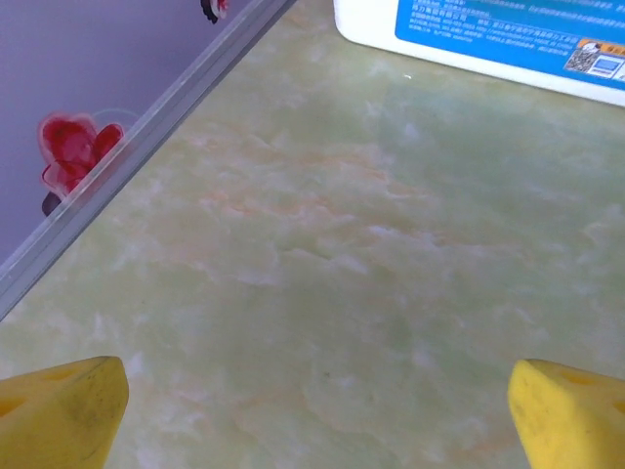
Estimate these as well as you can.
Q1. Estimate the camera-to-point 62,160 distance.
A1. About 268 mm.

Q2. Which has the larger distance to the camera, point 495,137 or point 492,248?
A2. Point 495,137.

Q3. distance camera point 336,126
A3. About 236 mm.

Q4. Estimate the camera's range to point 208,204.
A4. About 216 mm.

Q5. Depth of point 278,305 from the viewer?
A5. About 186 mm.

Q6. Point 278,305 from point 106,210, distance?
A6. About 117 mm.

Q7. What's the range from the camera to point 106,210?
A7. About 218 mm.

